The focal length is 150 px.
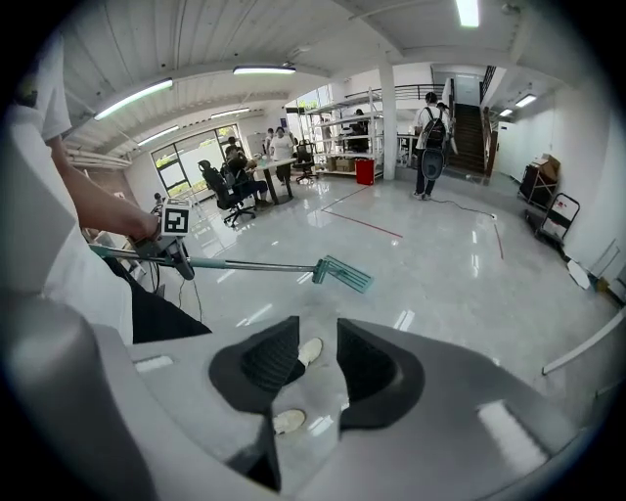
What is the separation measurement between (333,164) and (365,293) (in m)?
3.123

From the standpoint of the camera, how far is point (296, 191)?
2888mm

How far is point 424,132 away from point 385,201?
111.7 cm

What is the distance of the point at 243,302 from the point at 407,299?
118.7cm

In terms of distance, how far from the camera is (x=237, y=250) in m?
1.578

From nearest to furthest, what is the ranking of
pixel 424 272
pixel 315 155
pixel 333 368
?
pixel 333 368
pixel 424 272
pixel 315 155

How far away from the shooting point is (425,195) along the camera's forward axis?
191.9 centimetres

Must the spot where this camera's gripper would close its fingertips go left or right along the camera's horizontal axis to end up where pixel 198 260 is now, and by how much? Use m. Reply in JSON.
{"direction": "left", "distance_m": 0.313}

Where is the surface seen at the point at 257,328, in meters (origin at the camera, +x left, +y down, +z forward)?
(0.037, 0.050, 0.084)

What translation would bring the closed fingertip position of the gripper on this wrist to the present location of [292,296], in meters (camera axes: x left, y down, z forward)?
(0.162, 0.288, 0.938)

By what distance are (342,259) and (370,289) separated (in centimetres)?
35.7

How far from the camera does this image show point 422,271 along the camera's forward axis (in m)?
1.003

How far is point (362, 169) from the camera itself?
2492 millimetres

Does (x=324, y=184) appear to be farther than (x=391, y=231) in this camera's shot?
Yes

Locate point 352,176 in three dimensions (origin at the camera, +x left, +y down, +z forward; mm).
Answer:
(-866, -1727, 3243)

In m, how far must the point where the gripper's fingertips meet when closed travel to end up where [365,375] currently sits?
0.056

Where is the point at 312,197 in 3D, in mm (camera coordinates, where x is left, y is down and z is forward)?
(62, -906, 2475)

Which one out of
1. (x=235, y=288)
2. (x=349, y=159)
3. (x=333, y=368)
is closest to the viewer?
(x=333, y=368)

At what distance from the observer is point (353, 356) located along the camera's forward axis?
0.084 m

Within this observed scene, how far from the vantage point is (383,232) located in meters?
1.446

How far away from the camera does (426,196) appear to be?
192.3 cm

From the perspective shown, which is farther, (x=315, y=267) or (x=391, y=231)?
(x=391, y=231)

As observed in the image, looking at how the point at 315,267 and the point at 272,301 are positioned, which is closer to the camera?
the point at 315,267

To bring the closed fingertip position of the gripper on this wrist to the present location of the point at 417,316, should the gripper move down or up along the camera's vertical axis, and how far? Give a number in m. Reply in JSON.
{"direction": "down", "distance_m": 0.362}

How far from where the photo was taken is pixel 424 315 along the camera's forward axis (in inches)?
29.64

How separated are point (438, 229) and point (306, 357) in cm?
174.7

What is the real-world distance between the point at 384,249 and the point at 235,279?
1.388 m
